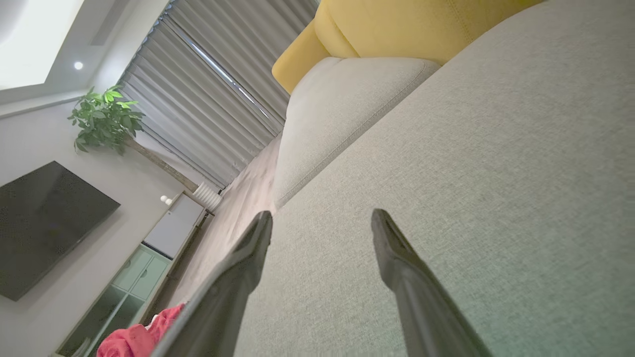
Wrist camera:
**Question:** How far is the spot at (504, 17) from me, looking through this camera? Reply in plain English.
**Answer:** Measured from the camera, the spot at (504, 17) is 0.44 metres away.

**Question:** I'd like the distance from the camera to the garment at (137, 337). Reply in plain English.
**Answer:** The photo places the garment at (137, 337) at a depth of 0.40 metres.

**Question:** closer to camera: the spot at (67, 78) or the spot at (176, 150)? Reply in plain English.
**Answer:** Of the spot at (67, 78) and the spot at (176, 150), the one in front from the camera's view is the spot at (67, 78).

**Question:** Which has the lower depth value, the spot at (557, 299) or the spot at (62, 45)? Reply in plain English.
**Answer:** Of the spot at (557, 299) and the spot at (62, 45), the shallower in depth is the spot at (557, 299).

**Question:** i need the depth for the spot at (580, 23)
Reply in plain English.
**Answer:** The camera is separated from the spot at (580, 23) by 0.23 metres.

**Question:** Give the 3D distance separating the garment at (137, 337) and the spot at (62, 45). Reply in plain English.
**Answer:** The garment at (137, 337) and the spot at (62, 45) are 3.66 metres apart.

